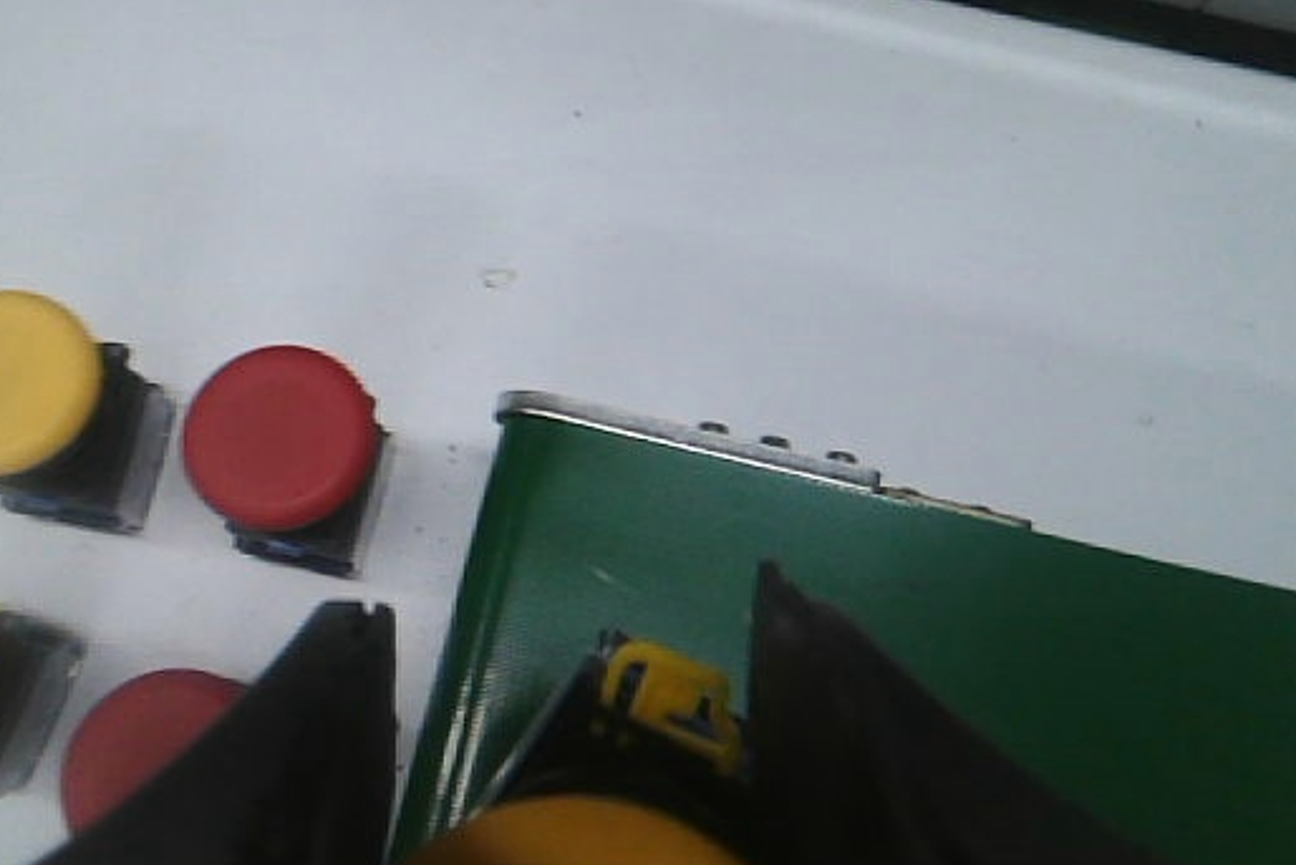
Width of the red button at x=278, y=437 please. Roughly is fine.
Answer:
0.04 metres.
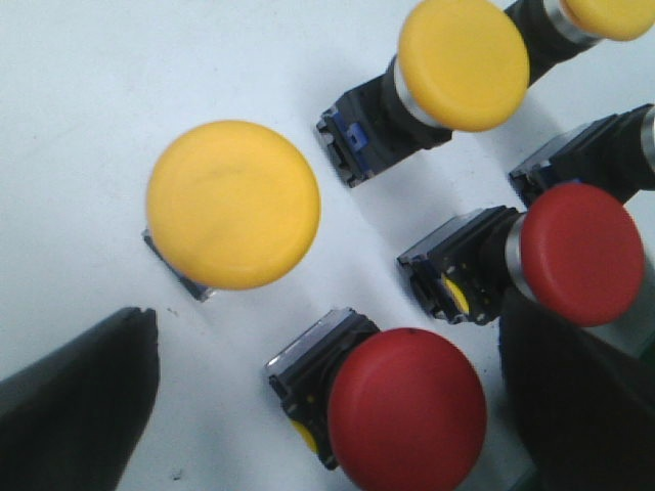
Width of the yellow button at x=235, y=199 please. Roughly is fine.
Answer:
0.04 metres.
